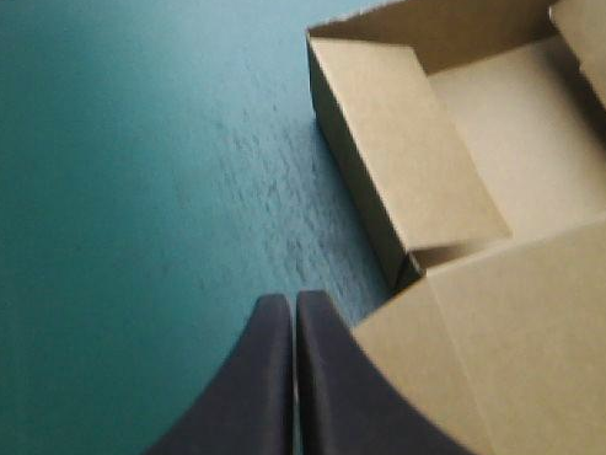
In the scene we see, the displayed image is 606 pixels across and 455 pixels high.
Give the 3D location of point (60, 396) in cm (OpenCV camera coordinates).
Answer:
(-17.8, 12.4, 45.7)

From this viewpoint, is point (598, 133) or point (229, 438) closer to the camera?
point (229, 438)

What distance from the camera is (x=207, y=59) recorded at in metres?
0.58

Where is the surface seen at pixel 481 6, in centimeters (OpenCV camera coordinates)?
(14.3, -17.8, 48.4)

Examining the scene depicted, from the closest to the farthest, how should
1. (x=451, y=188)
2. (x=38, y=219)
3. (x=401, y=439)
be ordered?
(x=401, y=439), (x=451, y=188), (x=38, y=219)

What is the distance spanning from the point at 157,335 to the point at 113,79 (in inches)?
10.16

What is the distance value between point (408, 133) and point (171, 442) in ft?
1.26

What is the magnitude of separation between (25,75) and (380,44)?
0.35 meters

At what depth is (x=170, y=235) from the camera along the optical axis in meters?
0.51

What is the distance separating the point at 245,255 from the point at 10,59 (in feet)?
1.07

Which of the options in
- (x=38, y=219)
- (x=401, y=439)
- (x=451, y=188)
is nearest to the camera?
(x=401, y=439)

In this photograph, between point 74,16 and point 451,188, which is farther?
point 74,16

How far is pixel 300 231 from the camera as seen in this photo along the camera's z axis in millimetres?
500

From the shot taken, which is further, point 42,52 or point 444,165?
point 42,52

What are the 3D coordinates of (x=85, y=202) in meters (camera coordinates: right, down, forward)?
(-0.188, -0.022, 0.522)

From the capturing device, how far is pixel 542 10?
51.4cm

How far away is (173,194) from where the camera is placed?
52.0 centimetres

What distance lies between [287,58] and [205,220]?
18.2 cm

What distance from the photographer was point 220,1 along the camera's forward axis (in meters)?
0.61

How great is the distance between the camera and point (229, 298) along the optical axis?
48.0 cm

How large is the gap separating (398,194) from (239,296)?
159mm

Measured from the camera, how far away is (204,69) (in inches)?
22.58

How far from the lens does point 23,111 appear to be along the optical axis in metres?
0.56
